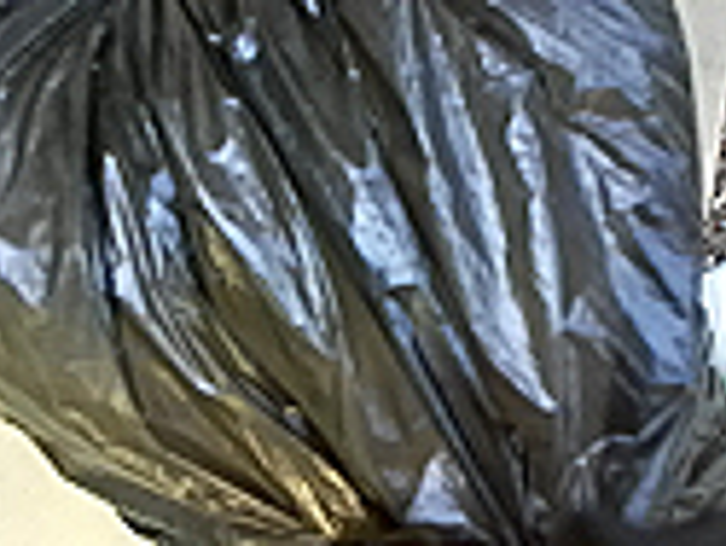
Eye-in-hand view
What depth does the camera see pixel (310, 72) at?
a: 13.7 cm
b: 38.3 cm
c: 64.2 cm
d: 22.9 cm
a
Does pixel (496, 508) fall at a range of less than 6 cm from the camera?
a: Yes
b: No
b
Say the depth of pixel (148, 293).
a: 6.7 cm
b: 1.6 cm
c: 3.2 cm
d: 13.9 cm
d
camera to pixel (444, 258) distance pls
a: 7.5 cm
b: 4.6 cm
c: 12.1 cm
d: 2.9 cm
c
